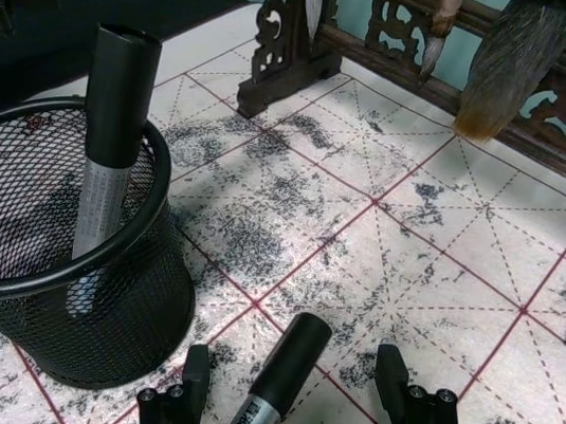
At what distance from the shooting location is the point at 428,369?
0.634 ft

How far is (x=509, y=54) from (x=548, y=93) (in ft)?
0.161

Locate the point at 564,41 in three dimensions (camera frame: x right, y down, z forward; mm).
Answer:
(113, -68, 171)

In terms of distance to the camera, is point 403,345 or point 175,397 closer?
point 175,397

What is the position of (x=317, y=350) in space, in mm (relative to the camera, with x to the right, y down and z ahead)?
(16, 63, 186)

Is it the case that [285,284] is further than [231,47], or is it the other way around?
[231,47]

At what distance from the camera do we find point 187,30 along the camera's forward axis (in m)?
0.381

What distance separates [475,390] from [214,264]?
0.141 meters

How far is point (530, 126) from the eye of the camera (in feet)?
0.689

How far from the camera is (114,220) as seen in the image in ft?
0.517

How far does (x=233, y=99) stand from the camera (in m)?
0.317

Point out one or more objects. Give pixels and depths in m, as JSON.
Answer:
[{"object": "marker", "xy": [284, 372], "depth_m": 0.175}]

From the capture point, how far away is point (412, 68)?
0.241 metres

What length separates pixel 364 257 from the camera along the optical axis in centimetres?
23.1

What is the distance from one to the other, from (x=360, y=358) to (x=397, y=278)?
1.98 inches

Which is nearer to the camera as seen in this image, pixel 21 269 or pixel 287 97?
pixel 21 269

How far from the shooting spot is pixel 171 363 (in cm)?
19.1

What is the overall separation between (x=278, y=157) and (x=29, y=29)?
28.0cm
